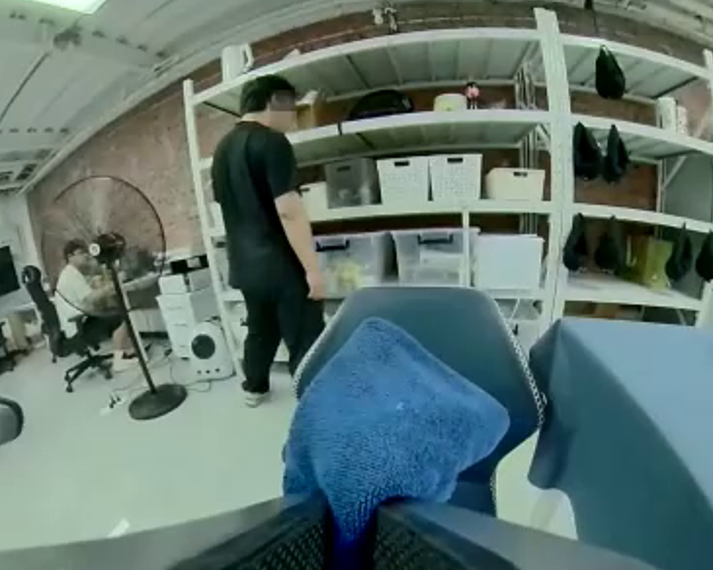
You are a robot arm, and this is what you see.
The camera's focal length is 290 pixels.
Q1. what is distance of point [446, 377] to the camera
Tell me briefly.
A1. 10.8 cm or so.

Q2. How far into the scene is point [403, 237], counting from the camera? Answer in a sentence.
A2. Point [403, 237] sits about 147.2 cm away.

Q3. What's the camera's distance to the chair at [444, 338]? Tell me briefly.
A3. 50.3 cm from the camera.

